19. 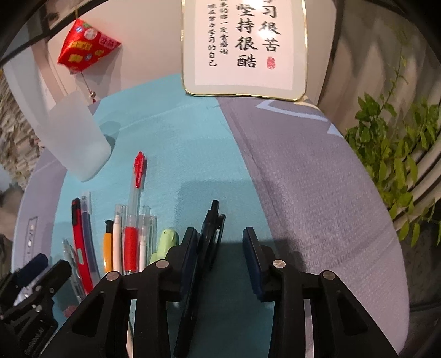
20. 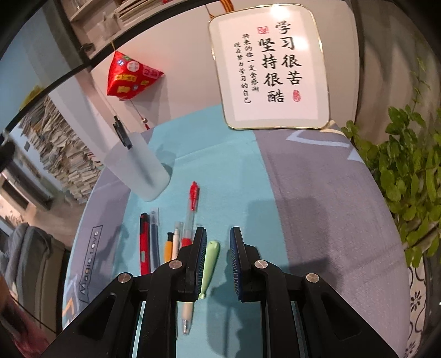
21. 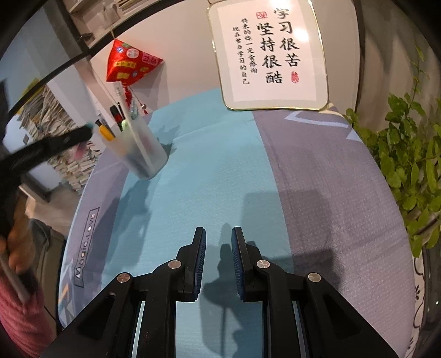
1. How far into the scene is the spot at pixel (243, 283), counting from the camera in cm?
Roughly 7.1 centimeters
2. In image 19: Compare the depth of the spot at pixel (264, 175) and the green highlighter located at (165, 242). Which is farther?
The spot at pixel (264, 175)
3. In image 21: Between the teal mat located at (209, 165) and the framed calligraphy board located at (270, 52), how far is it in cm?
Roughly 22.1 centimeters
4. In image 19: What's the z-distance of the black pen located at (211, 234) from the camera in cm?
Roughly 12.2 centimeters
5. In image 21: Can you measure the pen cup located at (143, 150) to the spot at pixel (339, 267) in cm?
Roughly 28.4 centimeters
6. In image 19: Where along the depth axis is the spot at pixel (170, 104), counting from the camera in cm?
Roughly 23.5 centimeters
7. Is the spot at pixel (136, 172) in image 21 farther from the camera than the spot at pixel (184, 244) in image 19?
Yes
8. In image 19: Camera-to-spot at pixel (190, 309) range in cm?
Roughly 9.5 centimeters
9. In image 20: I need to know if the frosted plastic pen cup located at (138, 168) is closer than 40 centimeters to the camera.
Yes
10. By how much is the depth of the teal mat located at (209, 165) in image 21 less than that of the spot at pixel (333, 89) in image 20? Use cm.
25.4 centimeters
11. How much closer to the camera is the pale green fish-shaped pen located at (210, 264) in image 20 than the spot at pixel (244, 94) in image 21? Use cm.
10.2 centimeters
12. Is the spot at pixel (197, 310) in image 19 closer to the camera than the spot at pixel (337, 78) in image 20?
Yes
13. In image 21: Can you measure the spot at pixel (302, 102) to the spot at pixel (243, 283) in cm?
Roughly 28.2 centimeters
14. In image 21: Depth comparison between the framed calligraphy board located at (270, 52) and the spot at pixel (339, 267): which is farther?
The framed calligraphy board located at (270, 52)
